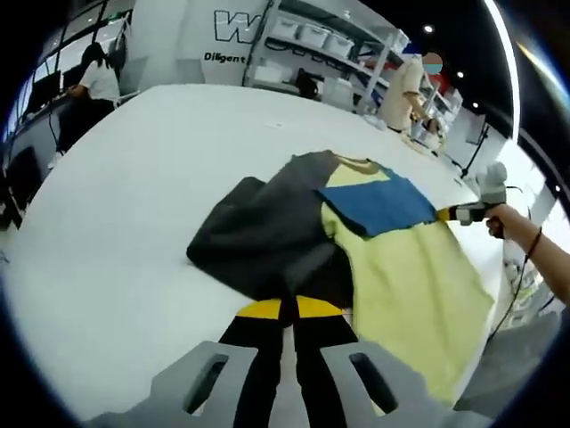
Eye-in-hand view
Question: What's the camera depth reading for the point at column 310, row 236?
Answer: 17.3cm.

Question: From the camera, how far is the point at column 281, row 300?
Answer: 10.4cm.

Question: Which of these two is further from the camera: the point at column 328, row 99, the point at column 198, row 190?
Answer: The point at column 328, row 99.

Question: Depth of the point at column 230, row 271 from the viewer?
Answer: 13.3cm.

Question: Could you estimate how far the point at column 198, row 183 is from the camera?
Answer: 19.7cm.

Question: Please report the distance between the lens and the point at column 318, row 223.
Answer: 18.9cm.

